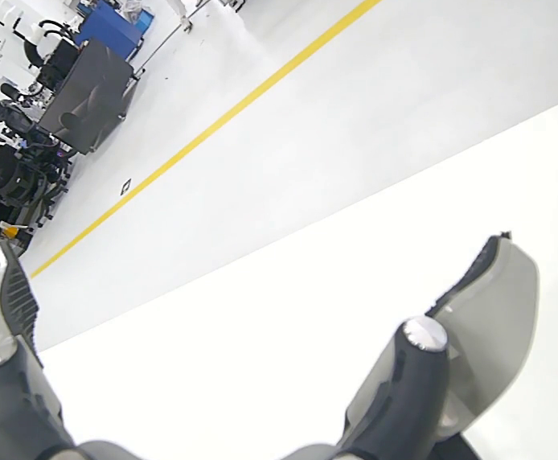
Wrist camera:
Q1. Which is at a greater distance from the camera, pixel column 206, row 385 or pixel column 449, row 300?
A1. Pixel column 206, row 385.

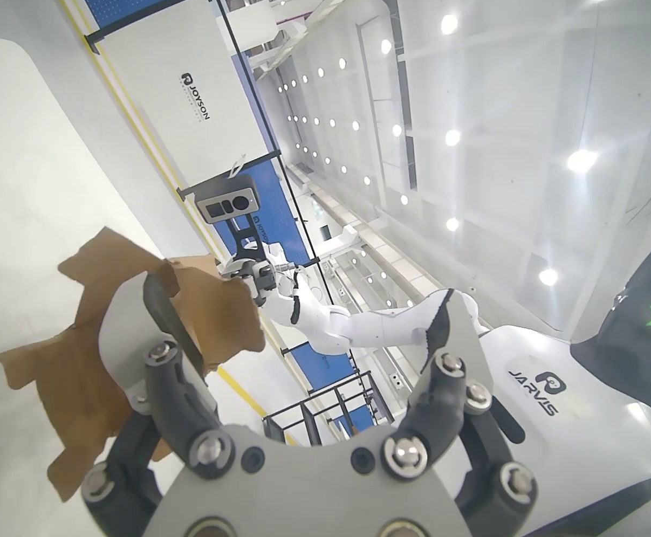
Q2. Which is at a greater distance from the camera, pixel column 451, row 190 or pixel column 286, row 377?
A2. Pixel column 451, row 190.

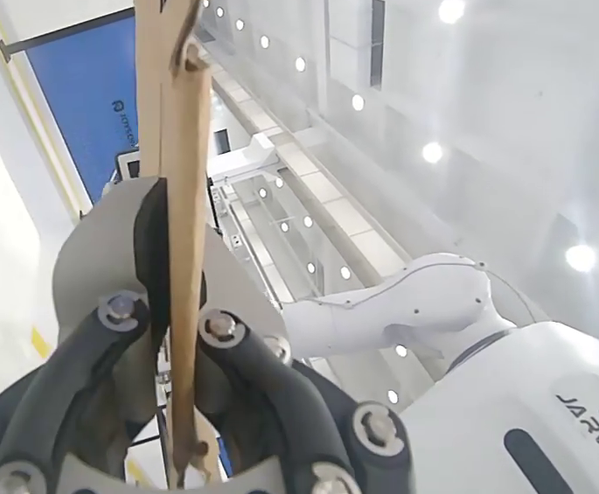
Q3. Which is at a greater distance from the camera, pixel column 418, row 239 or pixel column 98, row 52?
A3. Pixel column 418, row 239.

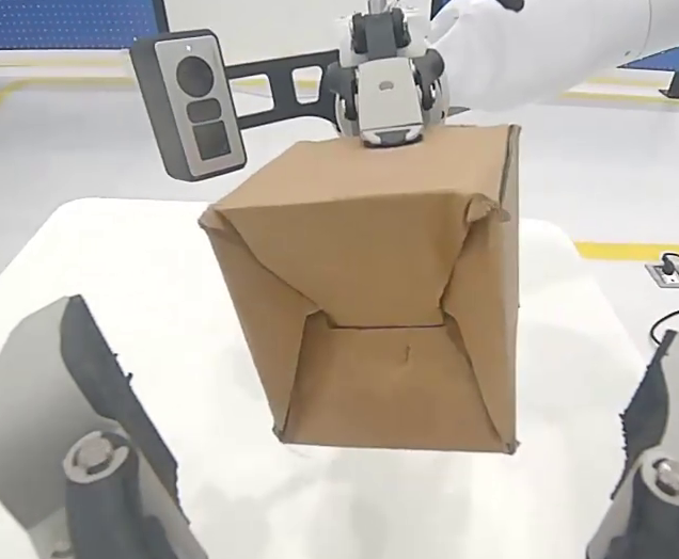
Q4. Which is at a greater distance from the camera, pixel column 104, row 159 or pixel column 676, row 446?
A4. Pixel column 104, row 159.

